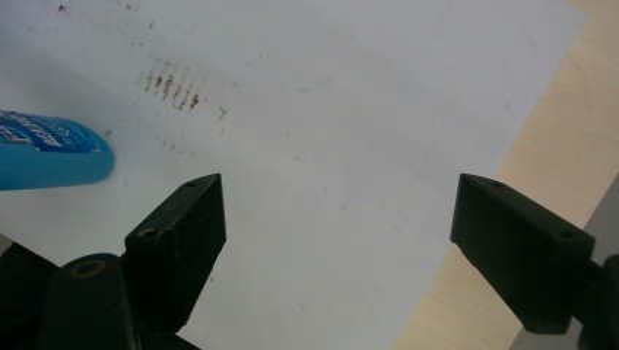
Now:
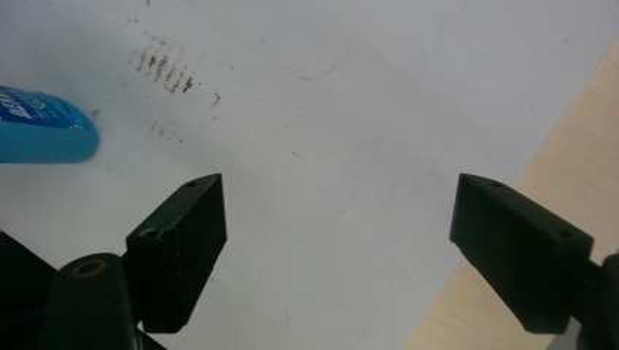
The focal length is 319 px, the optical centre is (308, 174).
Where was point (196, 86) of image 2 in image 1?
[202, 102]
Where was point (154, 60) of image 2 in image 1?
[160, 80]
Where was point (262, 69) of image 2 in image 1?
[262, 83]
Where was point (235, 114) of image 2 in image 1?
[241, 126]
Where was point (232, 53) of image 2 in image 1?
[234, 70]
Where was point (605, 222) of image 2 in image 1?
[574, 201]
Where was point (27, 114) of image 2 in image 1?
[57, 142]
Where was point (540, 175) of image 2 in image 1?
[518, 164]
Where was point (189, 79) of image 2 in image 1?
[195, 96]
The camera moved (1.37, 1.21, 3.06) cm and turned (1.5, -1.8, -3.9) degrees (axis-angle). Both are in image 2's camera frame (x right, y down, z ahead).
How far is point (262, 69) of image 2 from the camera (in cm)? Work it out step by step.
Match in image 1: (262, 83)
Lens distortion: small
Without the rotation = (262, 83) rotated by (-1.5, 1.8, 3.9) degrees = (278, 90)
Shift in y = 90 − 69 = 21 px
Pixels from centre = 90 − 174 = -84 px
Depth = (focal length × move down − pixels from centre × move ahead) / shift = (319 × 1.21 − (-84) × 3.06) / 21 = (385.99 − (-257.04)) / 21 = 643.03 / 21 = 30.6 cm
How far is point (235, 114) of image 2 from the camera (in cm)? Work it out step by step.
Match in image 1: (241, 126)
Lens distortion: small
Without the rotation = (241, 126) rotated by (-1.5, 1.8, 3.9) degrees = (255, 131)
Shift in x = 255 − 235 = 20 px
Pixels from centre = 255 − 308 = -53 px
Depth = (focal length × move right − pixels from centre × move ahead) / shift = (319 × 1.37 − (-53) × 3.06) / 20 = (437.03 − (-162.18)) / 20 = 599.21 / 20 = 30.0 cm
